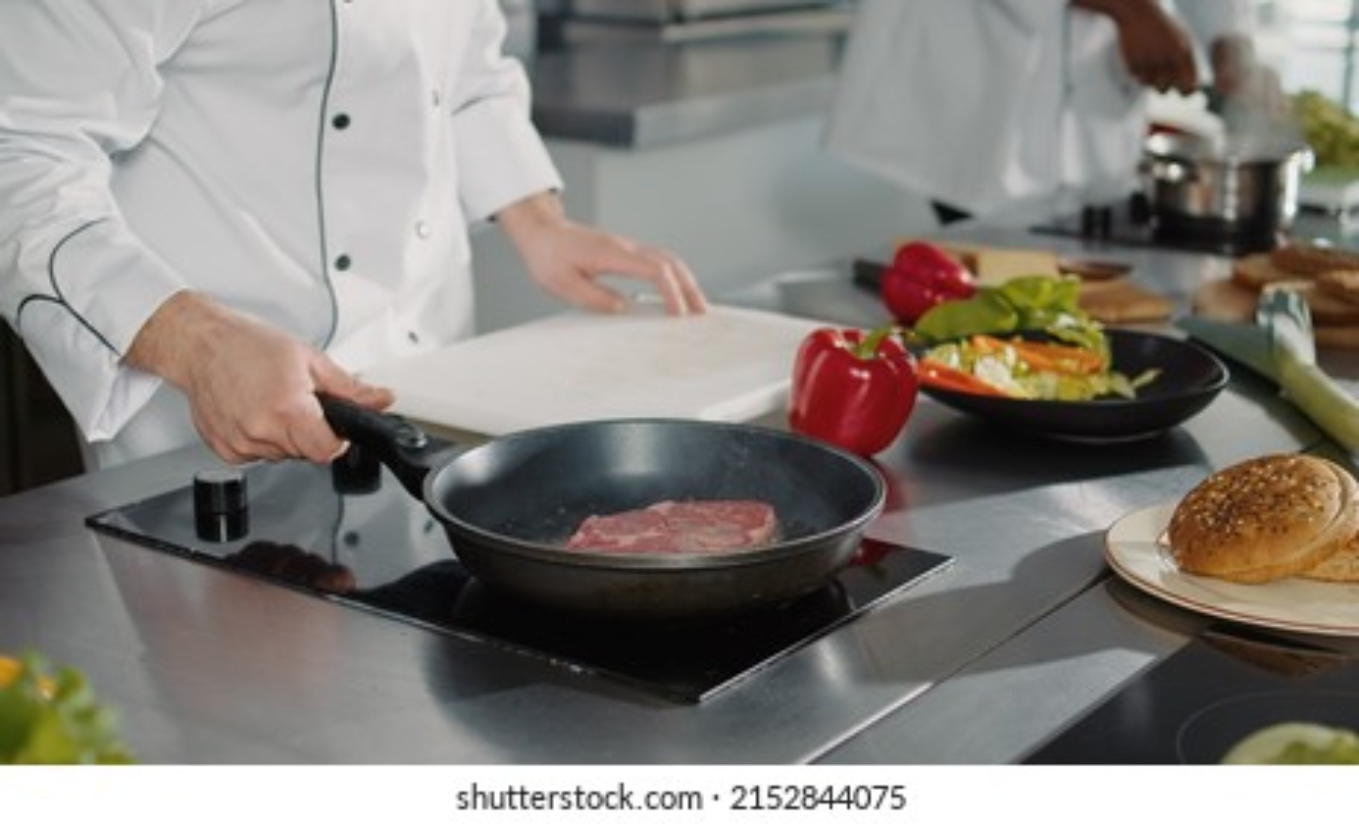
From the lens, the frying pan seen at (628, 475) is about 81.7 inches away.
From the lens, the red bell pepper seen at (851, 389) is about 88.6 inches away.
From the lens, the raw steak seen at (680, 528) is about 77.9 inches away.
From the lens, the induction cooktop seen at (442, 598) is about 77.0 inches away.
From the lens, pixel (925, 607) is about 77.5 inches away.
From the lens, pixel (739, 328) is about 102.0 inches away.
